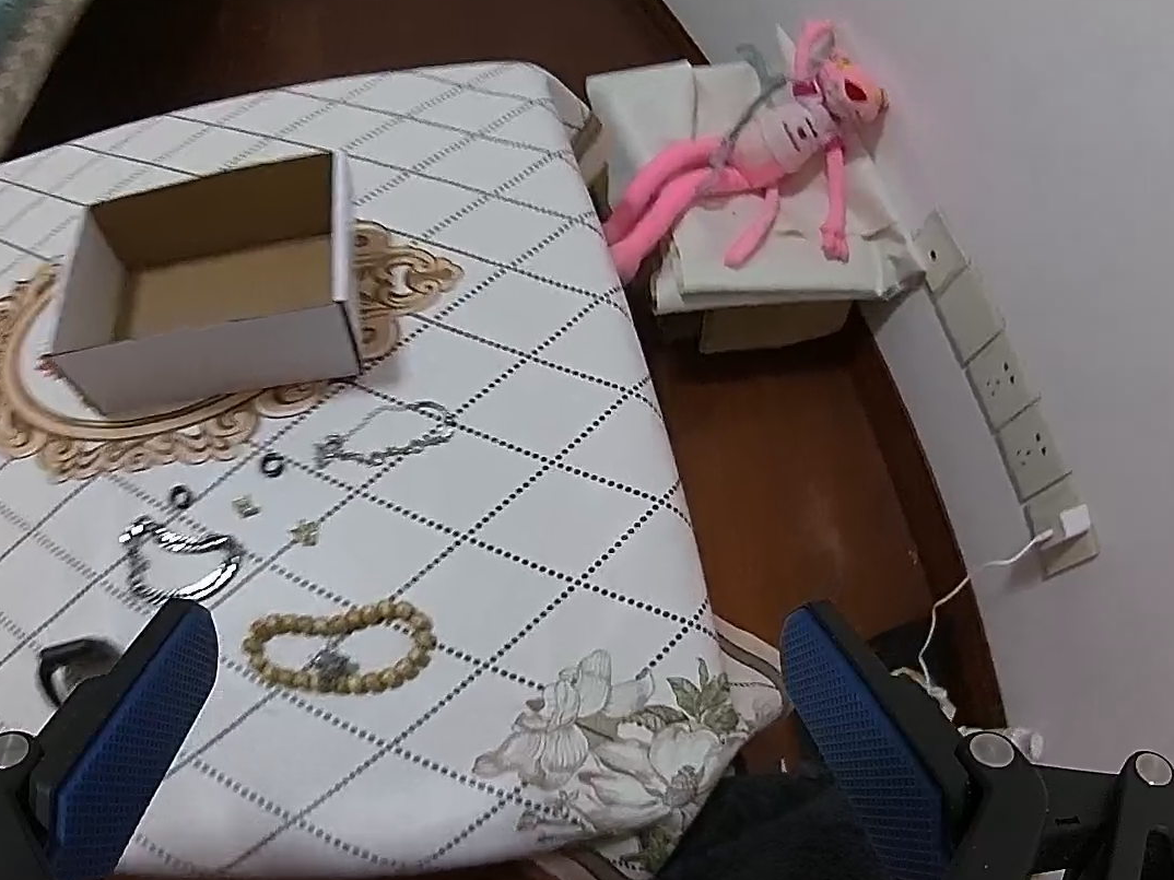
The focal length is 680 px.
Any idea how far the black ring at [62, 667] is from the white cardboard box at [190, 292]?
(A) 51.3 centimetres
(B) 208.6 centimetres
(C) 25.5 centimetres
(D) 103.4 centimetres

(C)

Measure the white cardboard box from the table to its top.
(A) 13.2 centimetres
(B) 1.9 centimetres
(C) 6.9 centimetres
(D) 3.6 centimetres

(C)

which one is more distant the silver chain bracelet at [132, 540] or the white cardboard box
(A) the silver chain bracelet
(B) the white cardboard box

(B)

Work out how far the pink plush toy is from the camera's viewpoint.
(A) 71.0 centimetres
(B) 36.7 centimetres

(A)

